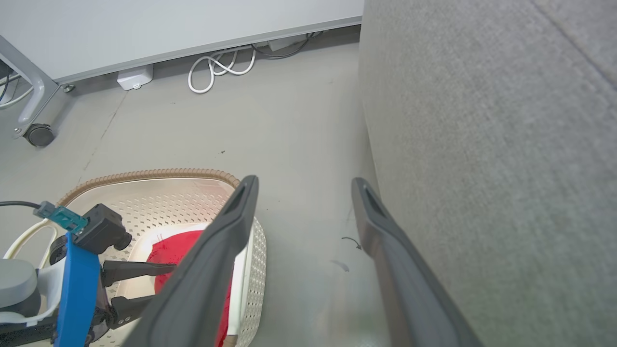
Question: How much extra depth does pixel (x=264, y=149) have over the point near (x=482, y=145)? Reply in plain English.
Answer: Pixel (x=264, y=149) is more remote from the camera than the point near (x=482, y=145) by 40.0 cm.

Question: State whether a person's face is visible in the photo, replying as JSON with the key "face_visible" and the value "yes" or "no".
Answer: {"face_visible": "no"}

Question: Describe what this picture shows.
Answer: Two dark gripper fingers reach over a grey floor, with a light-coloured basket and another gripper-like device on the left, a grey fabric-like surface on the right, and white cable near the top.

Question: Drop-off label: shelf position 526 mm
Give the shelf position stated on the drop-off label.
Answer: 526 mm

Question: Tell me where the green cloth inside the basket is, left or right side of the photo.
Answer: Left side, but the cloth is red.

